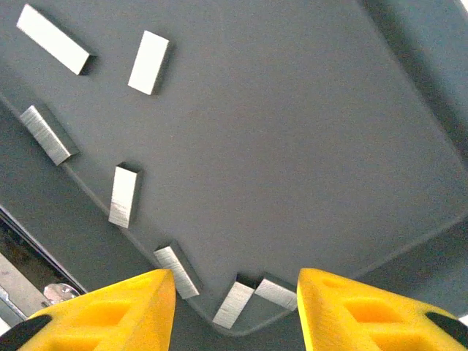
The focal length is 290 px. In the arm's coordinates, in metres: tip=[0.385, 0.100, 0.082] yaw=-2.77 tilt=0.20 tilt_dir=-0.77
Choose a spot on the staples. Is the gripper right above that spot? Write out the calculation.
Staples: at (150, 61)
Going straight down, the gripper lands at: (244, 207)
Gap right in the picture: about -0.042 m
Gap up in the picture: about 0.074 m
Picture right, in the arm's axes = (cos(yaw), sin(yaw)) = (cos(-2.77), sin(-2.77)) = (-0.932, -0.363)
Picture up, in the arm's axes = (-sin(yaw), cos(yaw)) = (0.363, -0.932)
Move = gap right * picture right + gap up * picture up = -0.042 * (-0.932, -0.363) + 0.074 * (0.363, -0.932) = (0.066, -0.054) m
Target = tip + move = (0.385, 0.100) + (0.066, -0.054) = (0.451, 0.046) m
Distance to move = sqrt(0.066^2 + (-0.054)^2) = 0.085 m
Lined up (within 0.02 m)? 0.085 >= 0.02, so no
